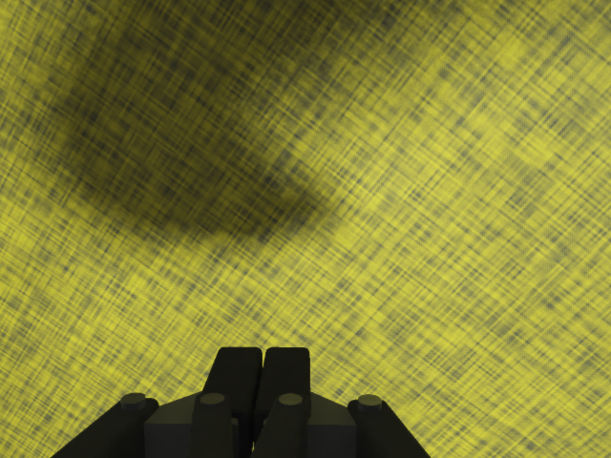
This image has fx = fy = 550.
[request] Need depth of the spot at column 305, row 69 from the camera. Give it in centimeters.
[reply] 20.7
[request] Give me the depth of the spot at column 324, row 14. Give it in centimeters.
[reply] 20.0
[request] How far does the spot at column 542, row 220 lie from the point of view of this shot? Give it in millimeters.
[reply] 213
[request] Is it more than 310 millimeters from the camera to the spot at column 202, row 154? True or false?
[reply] false
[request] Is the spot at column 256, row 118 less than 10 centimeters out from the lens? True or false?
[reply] false
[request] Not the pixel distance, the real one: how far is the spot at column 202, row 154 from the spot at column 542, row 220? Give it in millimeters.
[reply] 137
